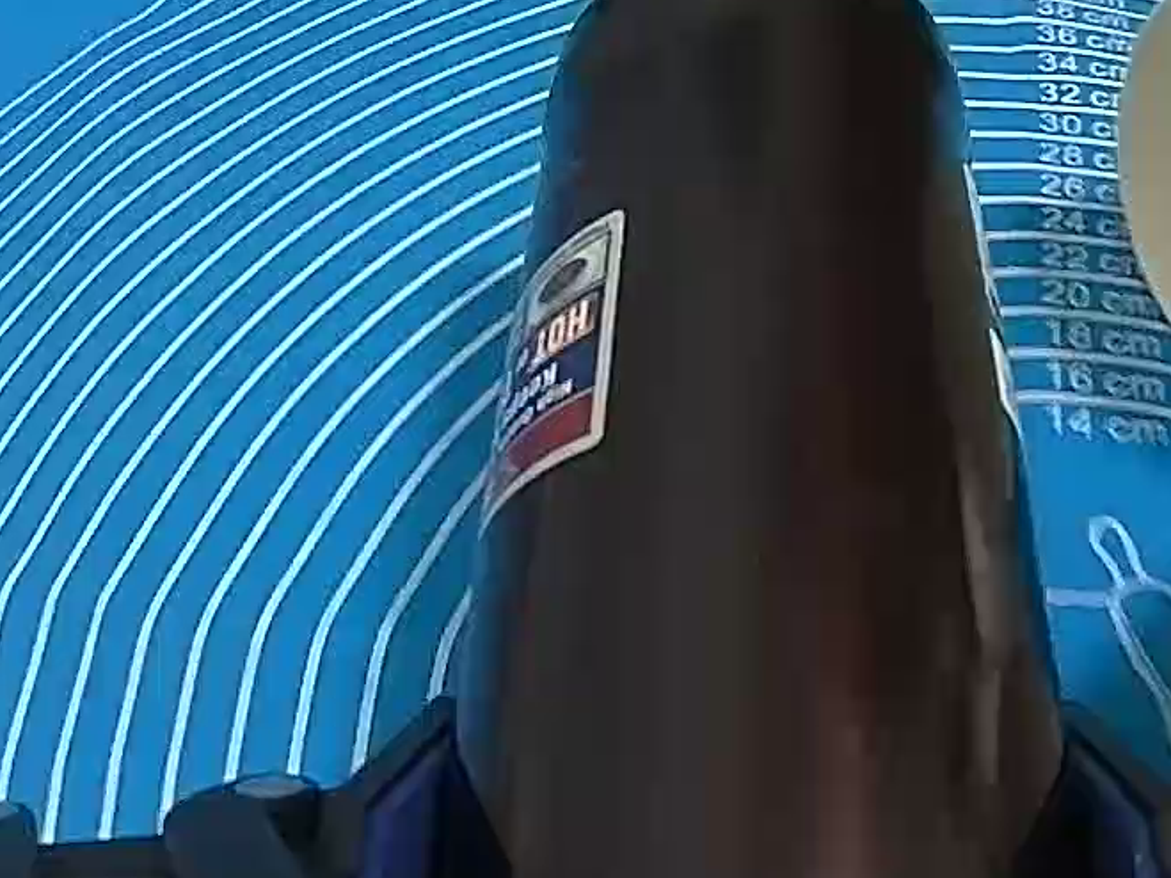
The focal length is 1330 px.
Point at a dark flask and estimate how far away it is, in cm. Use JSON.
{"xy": [764, 494], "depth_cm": 12.1}
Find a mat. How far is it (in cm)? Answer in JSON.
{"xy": [196, 246], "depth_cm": 24.5}
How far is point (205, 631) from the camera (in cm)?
19.4
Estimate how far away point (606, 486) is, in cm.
12.5
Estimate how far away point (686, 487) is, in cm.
12.2
